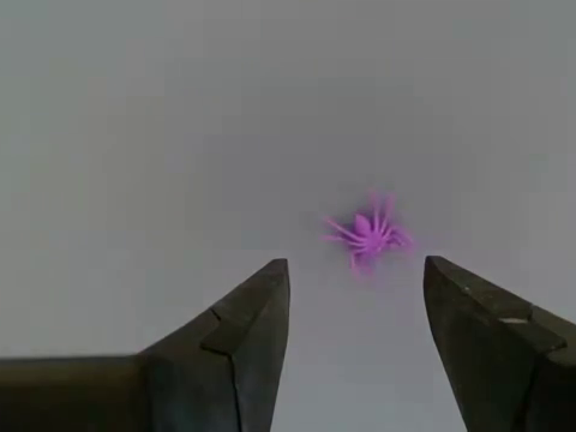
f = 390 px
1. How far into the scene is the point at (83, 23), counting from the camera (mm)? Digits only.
129
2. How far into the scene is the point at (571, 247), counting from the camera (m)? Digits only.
0.144
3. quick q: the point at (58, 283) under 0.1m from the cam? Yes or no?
no
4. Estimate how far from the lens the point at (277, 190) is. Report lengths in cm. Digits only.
14.1
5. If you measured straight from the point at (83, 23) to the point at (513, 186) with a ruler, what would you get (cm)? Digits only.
15.7
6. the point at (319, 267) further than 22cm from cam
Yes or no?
no
